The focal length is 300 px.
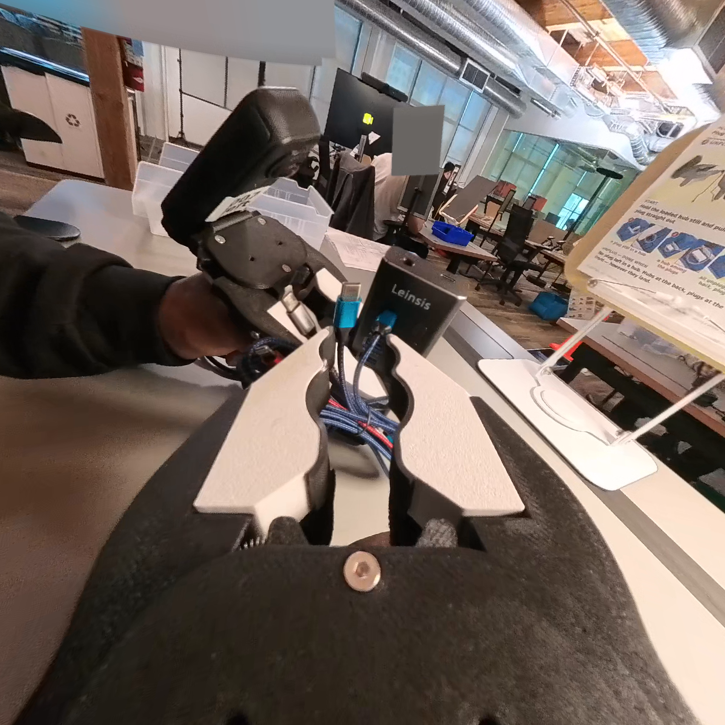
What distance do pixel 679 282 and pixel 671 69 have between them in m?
4.765

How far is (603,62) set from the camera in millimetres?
4470

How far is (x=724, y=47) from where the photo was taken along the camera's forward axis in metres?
2.764

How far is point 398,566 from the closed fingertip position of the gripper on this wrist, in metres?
0.113

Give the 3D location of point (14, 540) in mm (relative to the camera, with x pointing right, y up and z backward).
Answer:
(-180, -92, -157)

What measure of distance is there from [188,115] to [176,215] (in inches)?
252.74

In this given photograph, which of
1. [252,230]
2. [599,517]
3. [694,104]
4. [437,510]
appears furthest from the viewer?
[694,104]

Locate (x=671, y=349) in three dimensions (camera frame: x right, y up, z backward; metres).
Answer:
(1.623, 0.070, -1.595)

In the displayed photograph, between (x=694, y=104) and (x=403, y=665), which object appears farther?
(x=694, y=104)

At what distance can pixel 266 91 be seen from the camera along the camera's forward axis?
133 millimetres

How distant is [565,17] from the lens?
13.390ft

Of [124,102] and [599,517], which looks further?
[124,102]

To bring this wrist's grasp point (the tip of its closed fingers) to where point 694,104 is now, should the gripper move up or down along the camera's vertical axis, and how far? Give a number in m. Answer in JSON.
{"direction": "up", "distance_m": 2.982}

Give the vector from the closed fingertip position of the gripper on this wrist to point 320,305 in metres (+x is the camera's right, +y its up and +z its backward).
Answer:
(-0.030, 0.029, -0.073)

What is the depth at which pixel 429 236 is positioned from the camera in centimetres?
240.1

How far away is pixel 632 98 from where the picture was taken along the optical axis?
458.9cm

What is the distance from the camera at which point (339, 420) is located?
0.582 feet

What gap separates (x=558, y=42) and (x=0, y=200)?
6.940m

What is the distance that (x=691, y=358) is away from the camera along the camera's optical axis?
63.53 inches

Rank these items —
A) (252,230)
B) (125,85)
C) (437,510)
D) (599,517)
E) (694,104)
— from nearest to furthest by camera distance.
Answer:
(437,510), (252,230), (599,517), (125,85), (694,104)

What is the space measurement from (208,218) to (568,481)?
1.347 ft

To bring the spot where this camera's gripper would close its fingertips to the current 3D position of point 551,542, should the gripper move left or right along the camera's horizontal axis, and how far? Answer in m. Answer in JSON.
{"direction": "right", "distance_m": 0.038}

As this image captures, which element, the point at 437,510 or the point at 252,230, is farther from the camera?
the point at 252,230

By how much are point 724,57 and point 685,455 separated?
3.880 meters

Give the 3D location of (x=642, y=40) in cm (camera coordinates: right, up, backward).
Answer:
(261.4, 300.5, -284.3)

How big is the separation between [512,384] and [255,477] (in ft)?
1.502

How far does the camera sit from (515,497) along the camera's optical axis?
6.7 cm
